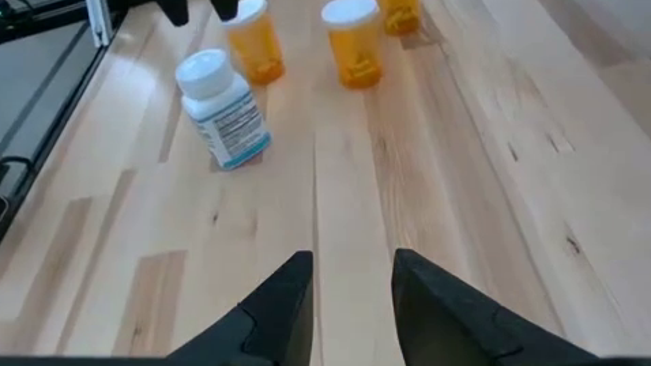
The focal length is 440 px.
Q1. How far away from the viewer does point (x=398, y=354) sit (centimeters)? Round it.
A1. The camera is 23 centimeters from point (x=398, y=354).

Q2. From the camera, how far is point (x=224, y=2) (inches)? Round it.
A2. The camera is 11 inches from point (x=224, y=2).

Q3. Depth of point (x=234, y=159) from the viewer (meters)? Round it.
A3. I'd say 0.35 meters.

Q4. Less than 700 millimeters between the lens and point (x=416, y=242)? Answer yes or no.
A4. yes

